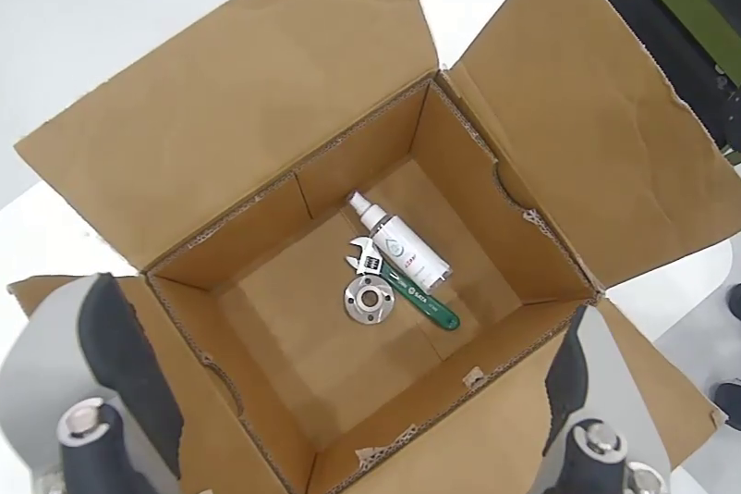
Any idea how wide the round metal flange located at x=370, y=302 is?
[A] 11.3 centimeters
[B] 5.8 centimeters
[B]
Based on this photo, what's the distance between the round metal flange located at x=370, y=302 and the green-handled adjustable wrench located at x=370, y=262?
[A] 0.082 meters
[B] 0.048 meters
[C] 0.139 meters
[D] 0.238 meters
[B]
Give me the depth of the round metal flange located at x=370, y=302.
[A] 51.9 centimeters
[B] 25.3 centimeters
[A]
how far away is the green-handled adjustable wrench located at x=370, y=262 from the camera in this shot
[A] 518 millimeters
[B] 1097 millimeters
[A]
